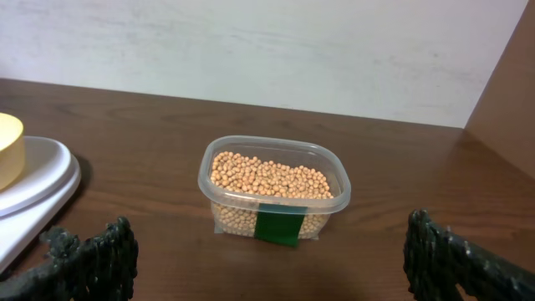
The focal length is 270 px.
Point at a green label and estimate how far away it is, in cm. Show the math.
Location: (277, 228)
Edge pixels: (256, 219), (300, 227)
Apparent size = sqrt((300 - 256)^2 + (227 - 219)^2) = 45 px
True size: about 4.6 cm
Distance from the camera = focal length * true size / apparent size = 270 * 4.6 / 45 = 27.6 cm
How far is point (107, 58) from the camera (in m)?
0.552
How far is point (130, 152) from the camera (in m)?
0.404
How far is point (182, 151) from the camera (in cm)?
42.3
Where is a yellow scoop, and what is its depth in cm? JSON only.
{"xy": [12, 140], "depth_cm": 25.7}
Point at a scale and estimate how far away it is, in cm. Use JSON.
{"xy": [34, 196], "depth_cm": 26.7}
